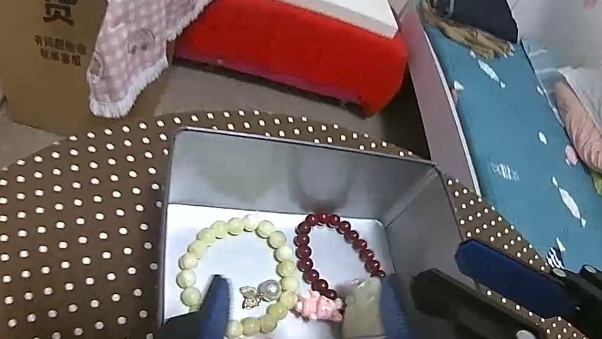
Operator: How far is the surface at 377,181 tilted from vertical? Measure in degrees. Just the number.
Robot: 1
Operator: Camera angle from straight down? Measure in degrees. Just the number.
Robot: 42
